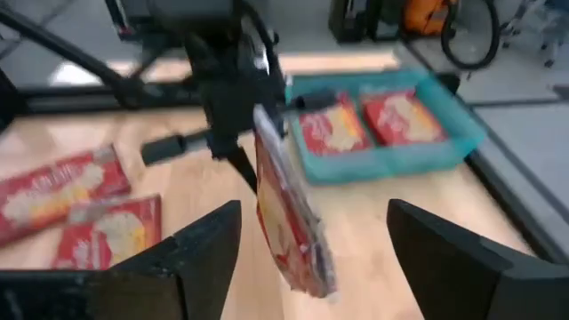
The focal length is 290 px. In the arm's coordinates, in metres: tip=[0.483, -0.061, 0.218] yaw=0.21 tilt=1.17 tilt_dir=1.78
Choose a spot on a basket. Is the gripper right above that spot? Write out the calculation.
Basket: pixel (444, 146)
Going straight down, the gripper lands: below the image
Error right in the image ≈ 0.200 m
Error up in the image ≈ 0.224 m
Image right, in the arm's axes = (cos(yaw), sin(yaw)) = (cos(0.21), sin(0.21)) = (0.978, 0.208)
Image up, in the arm's axes = (-sin(yaw), cos(yaw)) = (-0.208, 0.978)
Move = error right · image right + error up · image up = 0.200 · (0.978, 0.208) + 0.224 · (-0.208, 0.978) = (0.149, 0.261) m
Goal = tip + move = (0.483, -0.061) + (0.149, 0.261) = (0.632, 0.200) m
Distance to move = √(0.149² + 0.261²) = 0.301 m
Lined up (within 0.02 m)? 0.301 ≥ 0.02, so no
